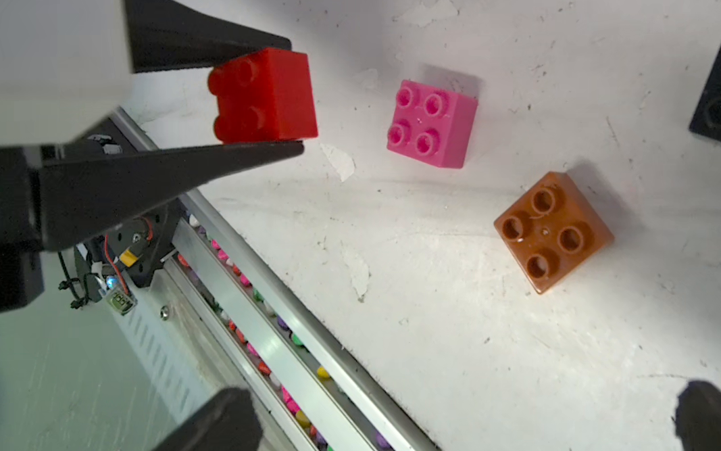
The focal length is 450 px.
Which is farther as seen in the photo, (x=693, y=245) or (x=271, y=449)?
(x=271, y=449)

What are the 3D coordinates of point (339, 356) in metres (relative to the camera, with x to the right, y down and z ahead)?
(-0.008, 0.064, 0.268)

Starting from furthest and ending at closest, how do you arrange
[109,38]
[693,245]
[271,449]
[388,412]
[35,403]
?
[35,403] > [271,449] > [388,412] > [693,245] > [109,38]

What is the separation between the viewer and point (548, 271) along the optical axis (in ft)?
0.520

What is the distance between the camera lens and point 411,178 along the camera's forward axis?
0.745ft

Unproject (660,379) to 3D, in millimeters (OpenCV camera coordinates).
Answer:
(109, 53, 156)

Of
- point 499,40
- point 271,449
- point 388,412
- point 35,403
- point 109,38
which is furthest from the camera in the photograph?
point 35,403

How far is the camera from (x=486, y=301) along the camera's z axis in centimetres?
20.2

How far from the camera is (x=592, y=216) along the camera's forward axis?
0.522ft

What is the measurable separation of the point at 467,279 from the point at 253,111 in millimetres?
113

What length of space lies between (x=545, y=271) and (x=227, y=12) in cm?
27.8

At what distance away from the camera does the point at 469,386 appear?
21.1cm

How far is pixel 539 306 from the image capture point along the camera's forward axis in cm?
18.6

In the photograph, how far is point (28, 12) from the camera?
66 millimetres

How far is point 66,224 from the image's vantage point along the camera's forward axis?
13.6cm

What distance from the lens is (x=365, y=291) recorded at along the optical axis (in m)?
0.251

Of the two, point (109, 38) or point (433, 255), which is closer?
point (109, 38)

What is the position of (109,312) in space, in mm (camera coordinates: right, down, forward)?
(-198, 61, 443)

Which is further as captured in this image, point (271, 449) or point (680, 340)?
point (271, 449)

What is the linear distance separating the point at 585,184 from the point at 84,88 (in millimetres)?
161

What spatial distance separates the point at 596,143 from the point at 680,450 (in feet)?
0.350

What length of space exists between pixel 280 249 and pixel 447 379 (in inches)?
5.01

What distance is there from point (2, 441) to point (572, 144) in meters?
0.653
